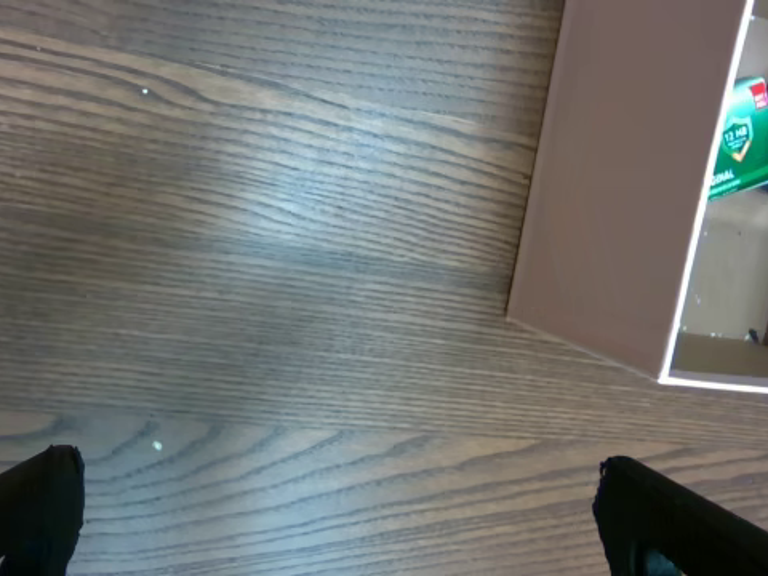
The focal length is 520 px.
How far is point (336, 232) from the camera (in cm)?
24.9
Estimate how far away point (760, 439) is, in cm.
33.9
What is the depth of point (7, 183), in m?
0.213
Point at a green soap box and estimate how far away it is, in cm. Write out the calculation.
Location: (749, 167)
Edges: (745, 79), (745, 188)
Size in the image = 188 − 79 = 109 px
True size ≈ 5.4 cm
Depth = focal length × true size / size in the image = 520 × 5.4 / 109 = 25.8 cm
